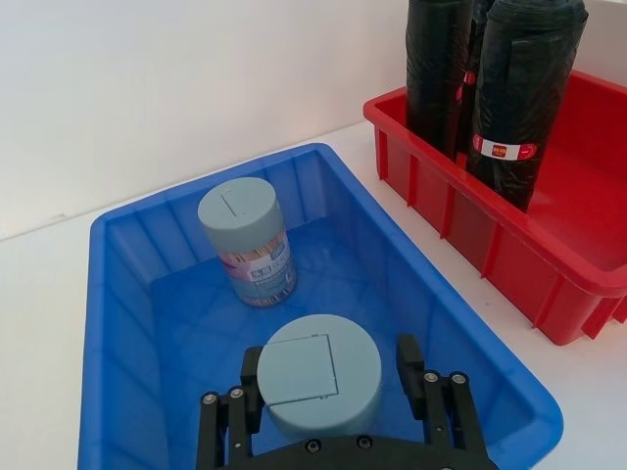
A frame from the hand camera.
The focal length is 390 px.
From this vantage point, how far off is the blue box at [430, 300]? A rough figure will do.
Around 0.19 m
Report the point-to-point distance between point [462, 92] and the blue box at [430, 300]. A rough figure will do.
Around 0.18 m
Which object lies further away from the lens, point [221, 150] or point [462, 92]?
Point [221, 150]
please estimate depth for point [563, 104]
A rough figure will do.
Around 0.34 m
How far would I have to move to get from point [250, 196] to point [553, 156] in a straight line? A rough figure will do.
Around 0.29 m
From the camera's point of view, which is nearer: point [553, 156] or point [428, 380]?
Point [428, 380]
